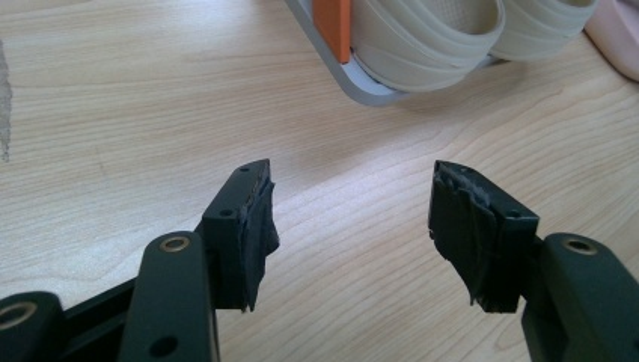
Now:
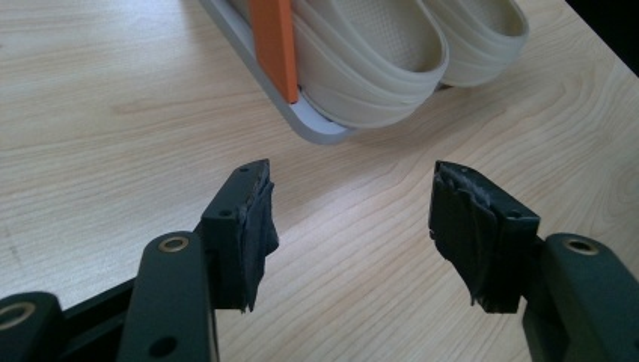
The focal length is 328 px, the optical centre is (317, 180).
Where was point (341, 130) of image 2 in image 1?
[389, 92]
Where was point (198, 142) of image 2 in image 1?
[255, 92]
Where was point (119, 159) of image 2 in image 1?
[187, 100]
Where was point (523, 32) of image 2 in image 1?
[590, 3]
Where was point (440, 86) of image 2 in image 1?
[495, 60]
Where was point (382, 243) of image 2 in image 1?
[419, 202]
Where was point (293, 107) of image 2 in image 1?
[343, 67]
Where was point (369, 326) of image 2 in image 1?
[401, 274]
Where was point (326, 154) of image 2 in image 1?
[372, 115]
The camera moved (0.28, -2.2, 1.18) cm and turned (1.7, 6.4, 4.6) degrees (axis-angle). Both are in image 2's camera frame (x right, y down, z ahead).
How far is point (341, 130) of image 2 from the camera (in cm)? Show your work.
Match in image 1: (389, 92)
Lens distortion: small
Without the rotation = (389, 92) rotated by (-1.7, -6.4, -4.6) degrees = (344, 100)
Disparity in y = 100 − 130 = -30 px
Pixels from centre = 100 − 180 = -80 px
Depth = (focal length × move down − pixels from centre × move ahead) / disparity = (328 × (-2.2) − (-80) × 1.18) / (-30) = (-721.6 − (-94.4)) / (-30) = -627.2 / (-30) = 20.9 cm
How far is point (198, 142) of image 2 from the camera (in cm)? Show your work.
Match in image 1: (255, 92)
Lens distortion: small
Without the rotation = (255, 92) rotated by (-1.7, -6.4, -4.6) degrees = (210, 107)
Disparity in y = 107 − 142 = -35 px
Pixels from centre = 107 − 180 = -73 px
Depth = (focal length × move down − pixels from centre × move ahead) / disparity = (328 × (-2.2) − (-73) × 1.18) / (-35) = (-721.6 − (-86.14)) / (-35) = -635.46 / (-35) = 18.2 cm
